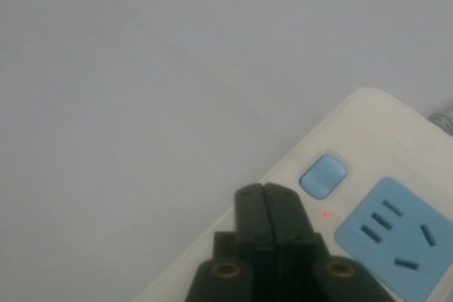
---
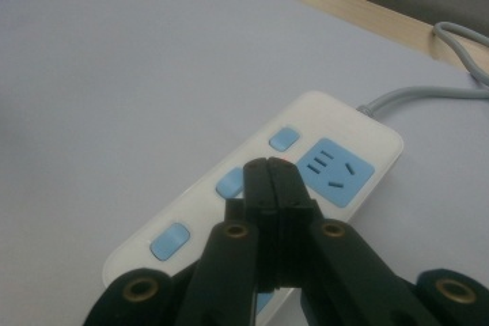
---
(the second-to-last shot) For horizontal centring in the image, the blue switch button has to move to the left.
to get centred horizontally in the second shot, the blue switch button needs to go right.
